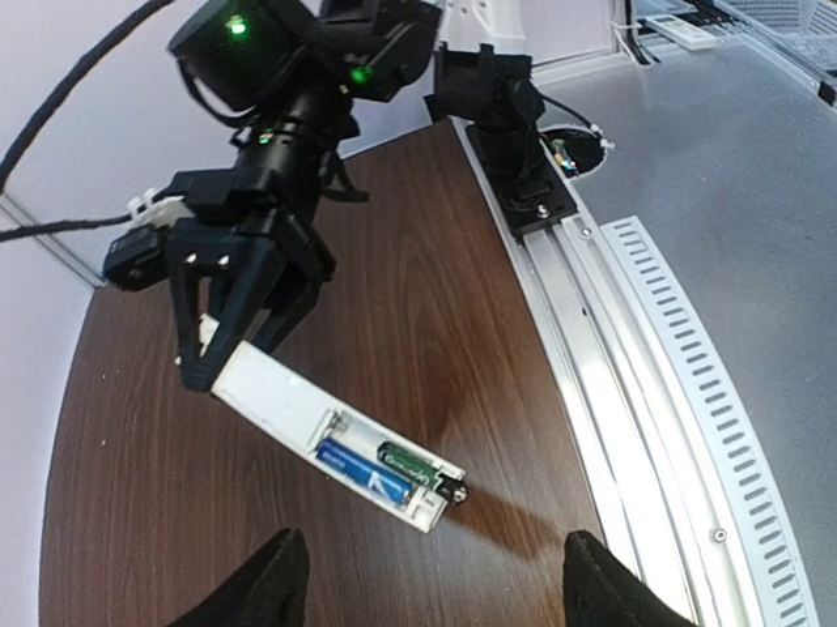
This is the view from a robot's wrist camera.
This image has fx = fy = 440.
With respect to the fingers, the blue battery seen at (382, 482) is located on the left.
The separation between the fingertips and the dark green battery seen at (416, 469) measures 7.9 cm.
In this image, the depth of the blue battery seen at (382, 482) is roughly 17.1 cm.
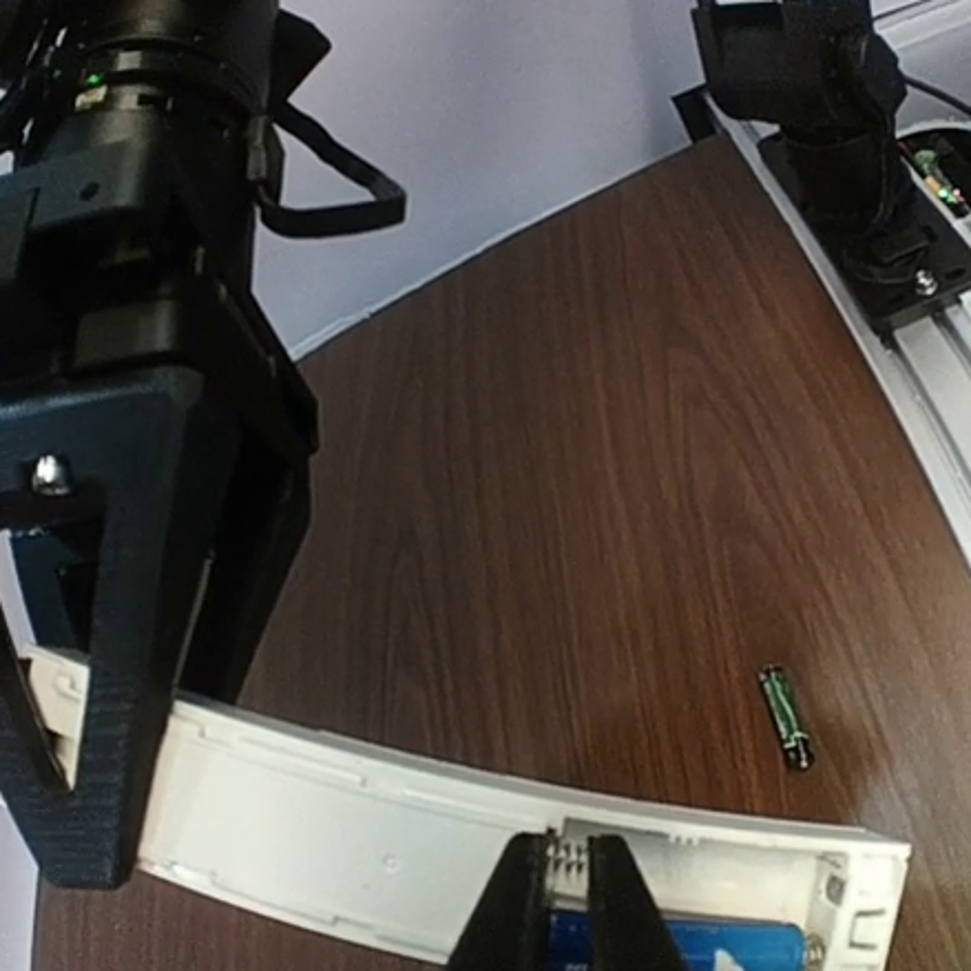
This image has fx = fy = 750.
With respect to the fingers, the dark green battery seen at (775, 684) is located on the right.
The separation between the fingertips and the blue battery seen at (726, 954) measures 2.8 cm.
In this image, the depth of the dark green battery seen at (775, 684) is roughly 28.1 cm.
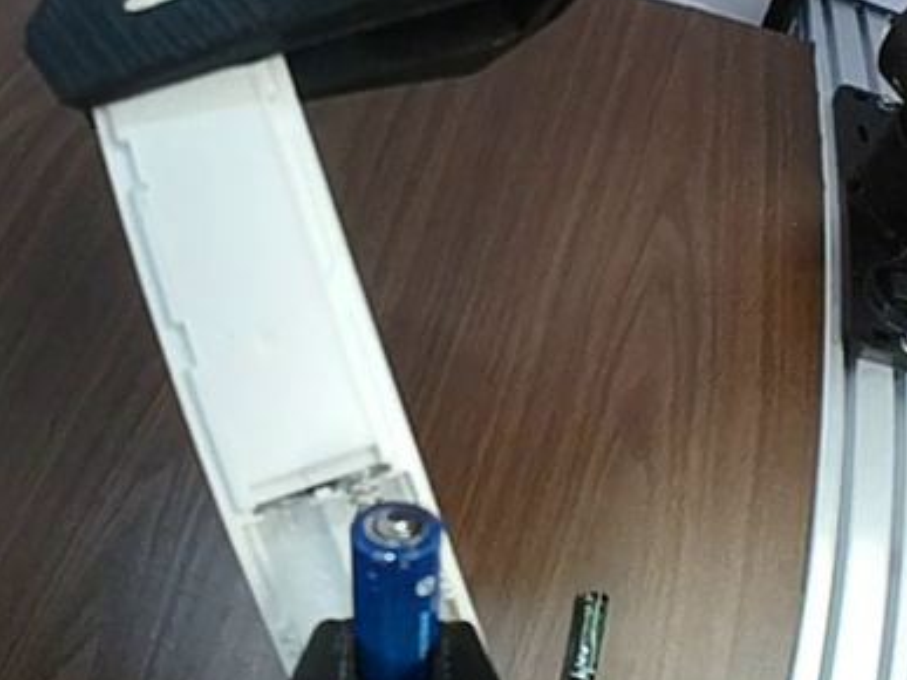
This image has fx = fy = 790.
The separation between the fingertips and the blue battery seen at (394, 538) measures 2.6 cm.
